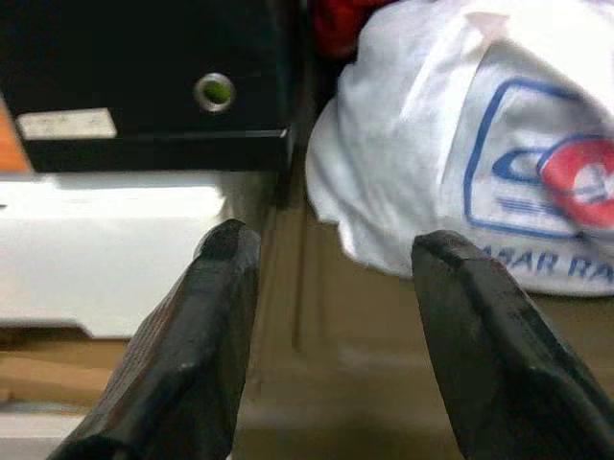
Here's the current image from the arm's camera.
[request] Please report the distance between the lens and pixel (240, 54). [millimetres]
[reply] Approx. 259 millimetres
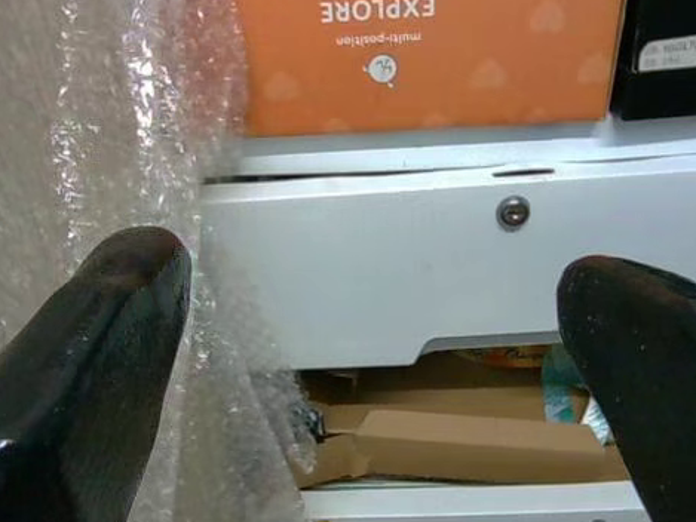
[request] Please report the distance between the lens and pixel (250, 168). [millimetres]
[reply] Approx. 403 millimetres
